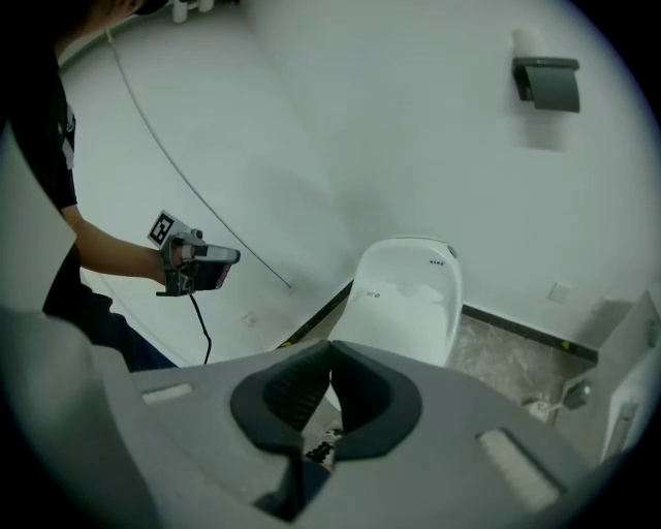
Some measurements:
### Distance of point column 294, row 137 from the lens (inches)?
33.1 in.

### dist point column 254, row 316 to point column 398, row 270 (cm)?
91.3 cm.

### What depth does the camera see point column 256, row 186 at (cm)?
80.2 cm.

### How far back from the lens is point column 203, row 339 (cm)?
77.5 cm.

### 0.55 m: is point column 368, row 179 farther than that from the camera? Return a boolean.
True

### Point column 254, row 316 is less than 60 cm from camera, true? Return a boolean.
False

